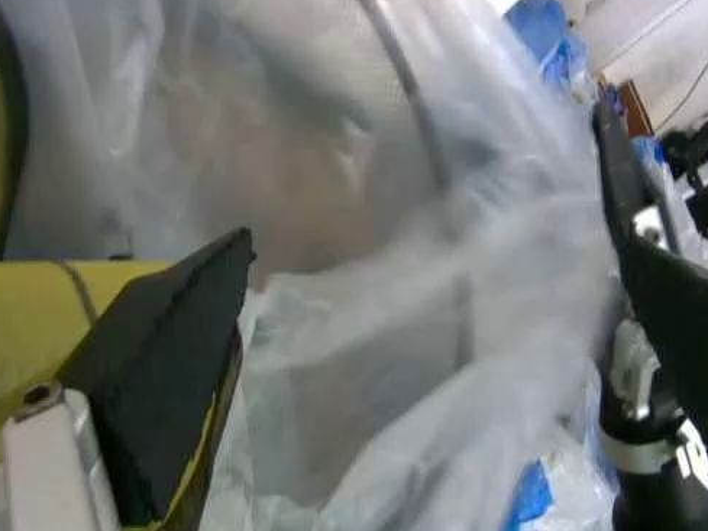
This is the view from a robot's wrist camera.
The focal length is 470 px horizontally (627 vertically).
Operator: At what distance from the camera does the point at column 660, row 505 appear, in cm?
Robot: 23.3 cm
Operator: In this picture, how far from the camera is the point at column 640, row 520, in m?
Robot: 0.246 m
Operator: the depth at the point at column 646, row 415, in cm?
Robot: 21.7 cm
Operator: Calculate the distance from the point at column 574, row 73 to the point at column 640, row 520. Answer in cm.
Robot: 89.7 cm
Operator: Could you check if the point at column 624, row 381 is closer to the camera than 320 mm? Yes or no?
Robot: Yes
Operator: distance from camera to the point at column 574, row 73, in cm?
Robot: 97.2 cm
